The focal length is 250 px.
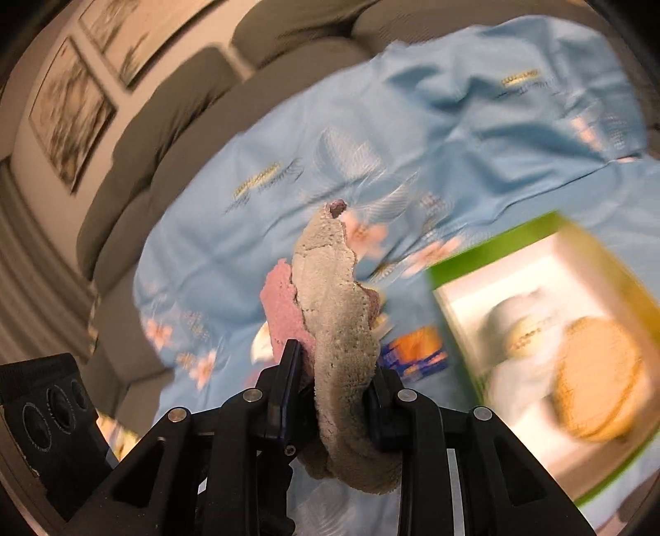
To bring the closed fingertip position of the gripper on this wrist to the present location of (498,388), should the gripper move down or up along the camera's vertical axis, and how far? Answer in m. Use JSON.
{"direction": "down", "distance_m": 0.037}

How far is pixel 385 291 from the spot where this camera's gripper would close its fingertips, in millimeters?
268

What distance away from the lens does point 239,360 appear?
485 millimetres

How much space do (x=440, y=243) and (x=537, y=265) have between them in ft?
0.572

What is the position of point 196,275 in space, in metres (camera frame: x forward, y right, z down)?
(0.504, -0.288, -0.015)

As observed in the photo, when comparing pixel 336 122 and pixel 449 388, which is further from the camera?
pixel 336 122

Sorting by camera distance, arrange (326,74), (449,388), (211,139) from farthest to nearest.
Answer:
1. (211,139)
2. (326,74)
3. (449,388)

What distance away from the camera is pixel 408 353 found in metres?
0.253

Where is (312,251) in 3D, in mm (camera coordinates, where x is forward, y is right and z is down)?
(118, -7, -14)

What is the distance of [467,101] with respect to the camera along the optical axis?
11.78 inches

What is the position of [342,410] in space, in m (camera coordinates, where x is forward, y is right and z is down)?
(0.082, 0.005, 0.045)

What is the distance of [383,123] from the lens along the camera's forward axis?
1.042ft

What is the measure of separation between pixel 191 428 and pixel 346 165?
0.378 metres

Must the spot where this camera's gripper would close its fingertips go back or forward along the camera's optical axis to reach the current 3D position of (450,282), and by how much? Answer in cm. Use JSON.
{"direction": "forward", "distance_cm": 14.1}

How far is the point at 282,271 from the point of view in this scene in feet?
0.434

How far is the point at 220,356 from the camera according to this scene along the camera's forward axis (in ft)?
1.752

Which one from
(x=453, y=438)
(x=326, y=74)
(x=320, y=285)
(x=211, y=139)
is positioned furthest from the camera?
(x=211, y=139)

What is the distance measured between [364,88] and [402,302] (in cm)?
33.1

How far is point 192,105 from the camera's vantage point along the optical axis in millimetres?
503

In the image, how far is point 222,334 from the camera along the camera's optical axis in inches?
22.83

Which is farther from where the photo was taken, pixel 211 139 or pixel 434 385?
pixel 211 139

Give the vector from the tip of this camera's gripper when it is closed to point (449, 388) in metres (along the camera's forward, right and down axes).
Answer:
(0.093, 0.122, 0.072)

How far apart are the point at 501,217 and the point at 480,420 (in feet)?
1.388

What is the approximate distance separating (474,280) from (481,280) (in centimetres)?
1.1

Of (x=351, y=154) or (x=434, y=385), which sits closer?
(x=434, y=385)

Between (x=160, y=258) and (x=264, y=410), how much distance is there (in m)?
0.598

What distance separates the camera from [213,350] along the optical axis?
1.965 feet
